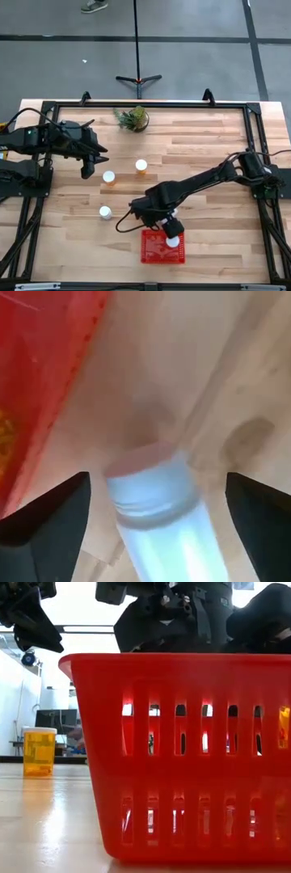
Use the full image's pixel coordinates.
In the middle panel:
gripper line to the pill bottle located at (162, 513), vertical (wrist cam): 7 millimetres down.
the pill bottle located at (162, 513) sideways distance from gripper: 1 millimetre to the left.
